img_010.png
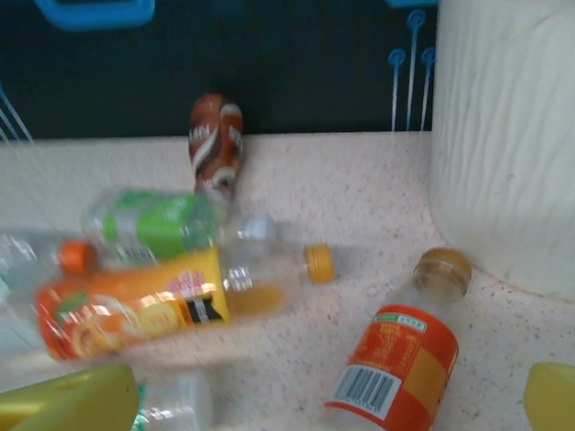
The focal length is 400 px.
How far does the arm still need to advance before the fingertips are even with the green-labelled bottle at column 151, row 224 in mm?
approx. 223 mm
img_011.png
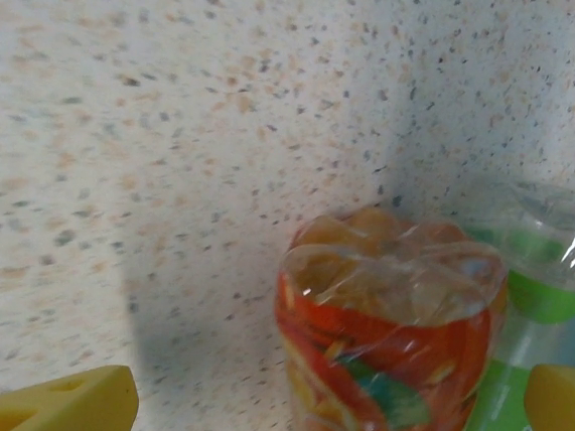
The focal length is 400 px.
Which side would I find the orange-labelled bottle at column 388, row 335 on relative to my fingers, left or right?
right
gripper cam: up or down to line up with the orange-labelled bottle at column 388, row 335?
up
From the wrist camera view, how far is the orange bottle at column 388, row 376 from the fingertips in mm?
approx. 14 mm
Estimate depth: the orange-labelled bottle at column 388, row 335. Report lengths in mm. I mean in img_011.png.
approx. 86 mm
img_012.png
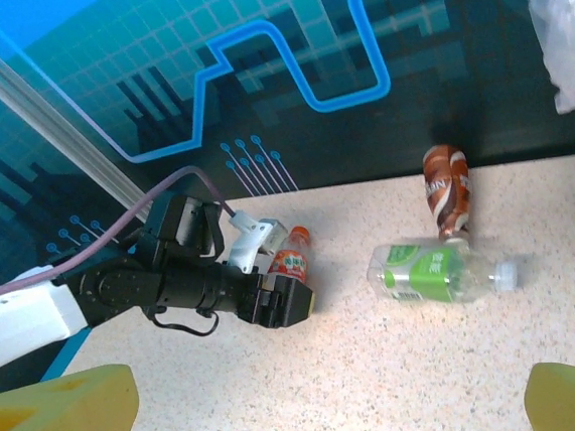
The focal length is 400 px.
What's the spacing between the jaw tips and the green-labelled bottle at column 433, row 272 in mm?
approx. 357 mm
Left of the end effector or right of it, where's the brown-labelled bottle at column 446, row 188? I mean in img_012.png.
right
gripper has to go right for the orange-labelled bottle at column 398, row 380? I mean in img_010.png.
yes
